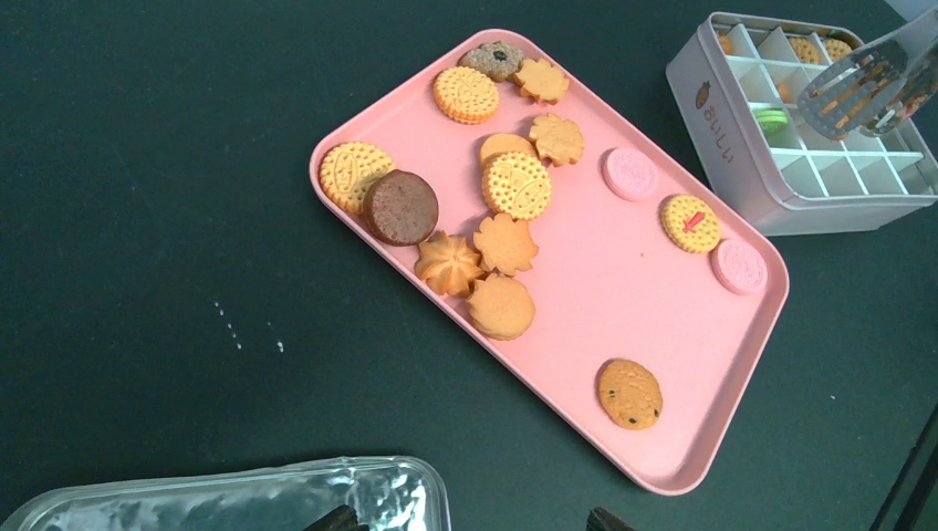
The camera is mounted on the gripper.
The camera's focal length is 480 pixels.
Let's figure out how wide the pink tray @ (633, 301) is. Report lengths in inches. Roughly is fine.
Best guess: 12 in.
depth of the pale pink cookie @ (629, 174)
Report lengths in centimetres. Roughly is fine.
It's 36 cm away.
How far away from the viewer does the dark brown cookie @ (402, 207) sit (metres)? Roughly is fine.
Looks like 0.28 m.
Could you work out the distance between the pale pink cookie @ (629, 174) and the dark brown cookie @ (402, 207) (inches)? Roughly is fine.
Roughly 7 in in a straight line.
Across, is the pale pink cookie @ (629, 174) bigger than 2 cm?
yes
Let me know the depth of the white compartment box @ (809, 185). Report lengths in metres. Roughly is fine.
0.37 m from the camera.
